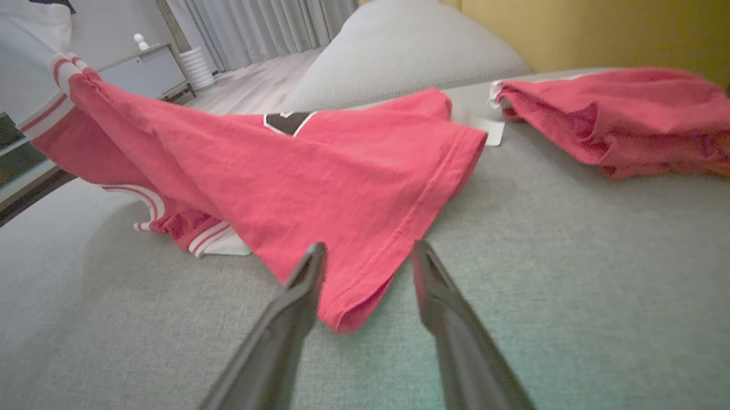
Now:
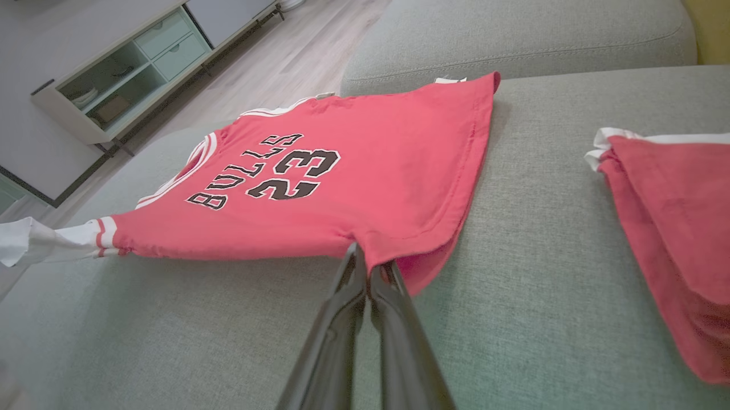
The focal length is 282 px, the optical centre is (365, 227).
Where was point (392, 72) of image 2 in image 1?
[324, 105]
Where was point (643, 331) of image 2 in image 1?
[557, 173]
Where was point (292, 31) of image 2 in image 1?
[206, 105]
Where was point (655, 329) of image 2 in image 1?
[563, 171]
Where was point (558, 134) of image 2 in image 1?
[466, 105]
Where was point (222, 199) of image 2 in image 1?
hidden
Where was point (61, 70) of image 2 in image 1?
out of view
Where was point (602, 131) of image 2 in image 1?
[494, 84]
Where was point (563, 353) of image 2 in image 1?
[515, 196]
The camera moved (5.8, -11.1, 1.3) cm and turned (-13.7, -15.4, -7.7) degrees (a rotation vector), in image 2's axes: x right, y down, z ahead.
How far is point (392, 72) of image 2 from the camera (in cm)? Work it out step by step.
Match in image 1: (324, 105)
Lens distortion: small
Corrected for the turn = (324, 105) rotated by (13.7, 15.4, 7.7) degrees = (425, 13)
Disparity in y = 13 - 72 = -59 px
Pixels from centre = 13 - 227 = -214 px
Depth = (focal length * move down - pixels from centre * move ahead) / disparity = (282 * (-11.1) - (-214) * 1.3) / (-59) = (-3130.2 - (-278.2)) / (-59) = -2852 / (-59) = 48.3 cm
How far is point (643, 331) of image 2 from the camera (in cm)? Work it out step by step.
Match in image 1: (557, 173)
Lens distortion: too large to triangulate
Estimated depth: about 13.4 cm
